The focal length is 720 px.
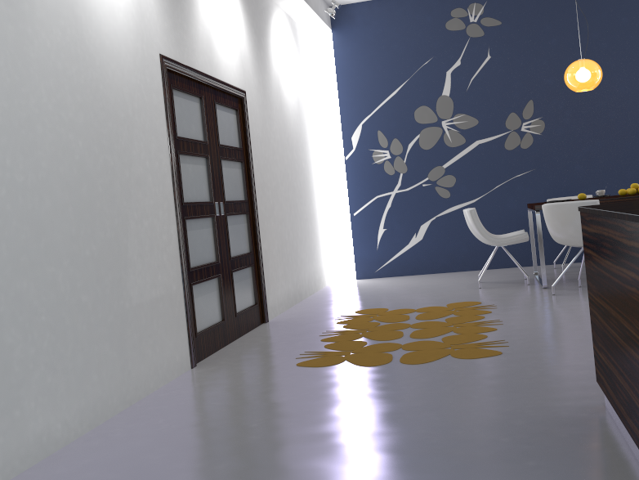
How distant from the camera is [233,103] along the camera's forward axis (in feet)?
20.0

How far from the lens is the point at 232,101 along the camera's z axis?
6.09 m

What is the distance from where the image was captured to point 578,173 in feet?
28.3

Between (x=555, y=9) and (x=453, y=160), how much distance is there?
2.15 m

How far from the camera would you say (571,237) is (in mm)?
6191

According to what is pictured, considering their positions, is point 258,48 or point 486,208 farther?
point 486,208

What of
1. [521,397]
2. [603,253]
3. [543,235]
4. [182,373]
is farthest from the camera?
[543,235]

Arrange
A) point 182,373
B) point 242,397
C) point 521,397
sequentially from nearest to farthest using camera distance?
1. point 521,397
2. point 242,397
3. point 182,373

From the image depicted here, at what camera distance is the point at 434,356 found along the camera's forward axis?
4.38 meters

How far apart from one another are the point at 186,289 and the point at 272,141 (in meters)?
2.71

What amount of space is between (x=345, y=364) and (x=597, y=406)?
1.67m

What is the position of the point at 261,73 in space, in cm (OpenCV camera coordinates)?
(-56, -161, 693)

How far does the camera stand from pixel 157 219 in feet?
14.6

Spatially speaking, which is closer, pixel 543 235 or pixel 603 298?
pixel 603 298

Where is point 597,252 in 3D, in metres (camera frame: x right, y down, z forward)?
(1.06, 0.05, 2.76)

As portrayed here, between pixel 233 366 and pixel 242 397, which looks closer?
pixel 242 397

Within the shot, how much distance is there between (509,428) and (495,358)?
1.27 m

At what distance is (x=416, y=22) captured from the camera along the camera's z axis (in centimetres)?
892

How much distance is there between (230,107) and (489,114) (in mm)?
3988

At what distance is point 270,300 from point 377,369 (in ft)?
8.27

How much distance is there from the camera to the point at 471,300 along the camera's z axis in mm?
6524

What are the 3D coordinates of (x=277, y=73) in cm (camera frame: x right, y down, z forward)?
(-44, -175, 753)

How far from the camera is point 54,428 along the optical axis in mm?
3253
